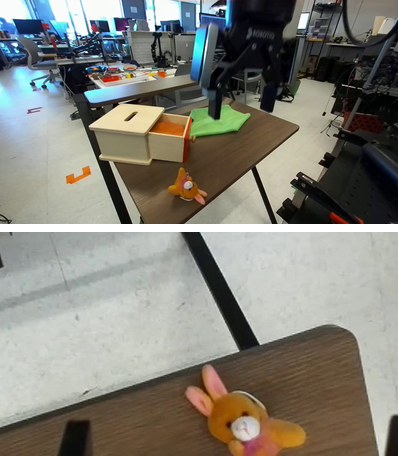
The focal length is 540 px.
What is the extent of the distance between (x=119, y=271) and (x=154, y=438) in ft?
2.495

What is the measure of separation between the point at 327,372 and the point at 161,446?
0.135m

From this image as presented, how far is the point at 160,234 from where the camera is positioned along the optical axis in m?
1.117

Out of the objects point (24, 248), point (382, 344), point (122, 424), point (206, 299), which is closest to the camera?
point (122, 424)

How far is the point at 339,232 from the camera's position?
1195mm

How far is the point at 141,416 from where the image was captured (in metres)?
0.392

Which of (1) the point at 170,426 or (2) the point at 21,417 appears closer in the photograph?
(1) the point at 170,426

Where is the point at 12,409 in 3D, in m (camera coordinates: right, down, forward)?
(-0.399, 0.140, 1.122)

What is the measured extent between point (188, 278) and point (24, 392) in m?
0.421

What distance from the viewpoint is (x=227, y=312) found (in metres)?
0.997

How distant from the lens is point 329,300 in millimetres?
1227

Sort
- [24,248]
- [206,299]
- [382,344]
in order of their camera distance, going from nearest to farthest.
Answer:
[24,248] < [206,299] < [382,344]

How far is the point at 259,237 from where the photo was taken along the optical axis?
116.4 cm

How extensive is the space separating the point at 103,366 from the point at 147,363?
96mm

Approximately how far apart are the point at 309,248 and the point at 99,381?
0.530 metres

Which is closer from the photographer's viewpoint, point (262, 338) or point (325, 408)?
point (325, 408)

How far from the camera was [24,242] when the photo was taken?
1.056 m

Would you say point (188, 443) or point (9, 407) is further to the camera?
point (9, 407)

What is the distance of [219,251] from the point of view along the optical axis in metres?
1.154

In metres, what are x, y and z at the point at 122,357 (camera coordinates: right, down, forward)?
(-0.164, 0.029, 1.157)

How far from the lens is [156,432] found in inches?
15.63

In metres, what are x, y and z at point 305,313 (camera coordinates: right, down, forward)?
(0.232, -0.065, 1.224)

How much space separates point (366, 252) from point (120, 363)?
581 mm
